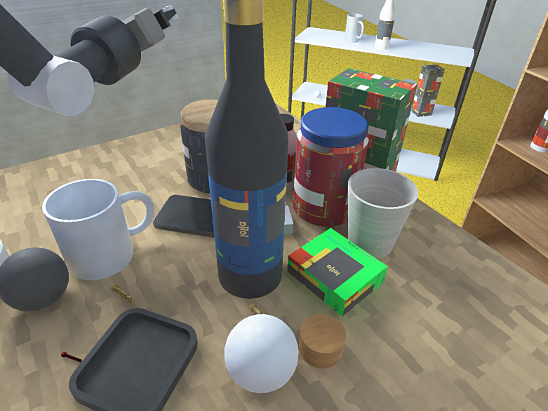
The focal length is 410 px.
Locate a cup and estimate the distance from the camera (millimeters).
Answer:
[376, 220], 460 millimeters

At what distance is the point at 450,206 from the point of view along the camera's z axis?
1.796m

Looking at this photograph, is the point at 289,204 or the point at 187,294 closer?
the point at 187,294

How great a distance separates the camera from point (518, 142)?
4.269ft

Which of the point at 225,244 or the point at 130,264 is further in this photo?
the point at 130,264

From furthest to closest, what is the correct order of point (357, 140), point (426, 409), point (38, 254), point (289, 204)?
point (289, 204) > point (357, 140) > point (38, 254) > point (426, 409)

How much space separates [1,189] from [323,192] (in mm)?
477

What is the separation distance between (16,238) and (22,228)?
0.020 m

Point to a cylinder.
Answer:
[321, 341]

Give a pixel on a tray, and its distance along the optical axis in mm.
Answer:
(135,365), 390 mm

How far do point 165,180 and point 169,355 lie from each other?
1.003 ft

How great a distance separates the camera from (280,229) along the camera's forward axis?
1.375ft

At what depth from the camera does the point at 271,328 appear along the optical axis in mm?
352

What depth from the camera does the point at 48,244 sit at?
1.703ft

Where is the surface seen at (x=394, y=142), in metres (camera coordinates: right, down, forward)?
(0.162, -0.084, 0.549)

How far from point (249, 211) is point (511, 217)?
1.282 meters

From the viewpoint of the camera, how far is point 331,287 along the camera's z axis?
437mm

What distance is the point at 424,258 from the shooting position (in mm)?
513

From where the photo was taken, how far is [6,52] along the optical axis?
0.390 m

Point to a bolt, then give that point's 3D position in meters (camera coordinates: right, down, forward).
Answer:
(122, 293), at (-0.168, 0.098, 0.453)

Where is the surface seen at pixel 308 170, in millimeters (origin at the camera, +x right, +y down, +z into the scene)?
(43, -43, 506)
